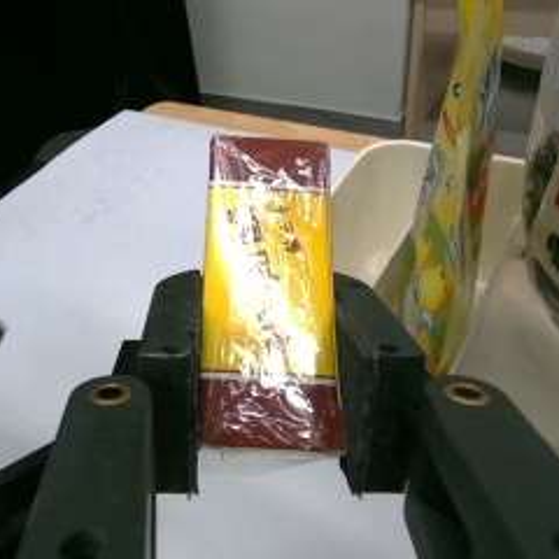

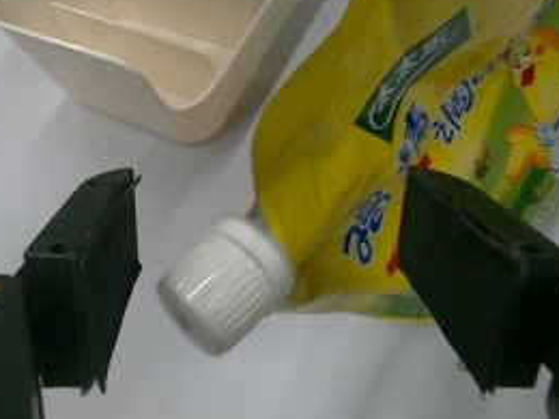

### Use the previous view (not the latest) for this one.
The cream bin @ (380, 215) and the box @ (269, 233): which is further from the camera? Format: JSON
{"result": "cream bin"}

